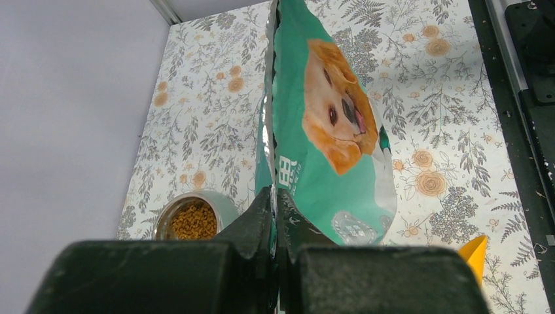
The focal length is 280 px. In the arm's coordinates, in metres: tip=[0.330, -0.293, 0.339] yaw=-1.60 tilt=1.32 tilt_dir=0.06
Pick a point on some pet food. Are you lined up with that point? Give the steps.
Pet food: pixel (328, 153)
Going straight down, the gripper lands at: (347, 257)
Error right in the picture ≈ 0.023 m (as if seen from straight overhead; perspective puts the point's pixel left of the landing spot)
Error up in the picture ≈ 0.046 m
Picture right, in the arm's axes = (cos(yaw), sin(yaw)) = (cos(-1.60), sin(-1.60)) = (-0.029, -1.000)
Picture up, in the arm's axes = (-sin(yaw), cos(yaw)) = (1.000, -0.029)
Move = error right × picture right + error up × picture up = 0.023 × (-0.029, -1.000) + 0.046 × (1.000, -0.029) = (0.045, -0.024) m
New position = tip + move = (0.330, -0.293) + (0.045, -0.024) = (0.375, -0.317) m
Length of the move = √(0.045² + (-0.024)²) = 0.051 m
Lined up (within 0.02 m)? 0.051 ≥ 0.02, so no
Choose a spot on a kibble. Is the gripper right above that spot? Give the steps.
Kibble: pixel (193, 222)
Going straight down, the gripper lands at: (347, 257)
Error right in the picture ≈ -0.259 m
Error up in the picture ≈ 0.062 m
Picture right, in the arm's axes = (cos(yaw), sin(yaw)) = (cos(-1.60), sin(-1.60)) = (-0.029, -1.000)
Picture up, in the arm's axes = (-sin(yaw), cos(yaw)) = (1.000, -0.029)
Move = error right × picture right + error up × picture up = -0.259 × (-0.029, -1.000) + 0.062 × (1.000, -0.029) = (0.070, 0.257) m
New position = tip + move = (0.330, -0.293) + (0.070, 0.257) = (0.400, -0.036) m
Length of the move = √(0.070² + 0.257²) = 0.266 m
Lined up (within 0.02 m)? 0.266 ≥ 0.02, so no
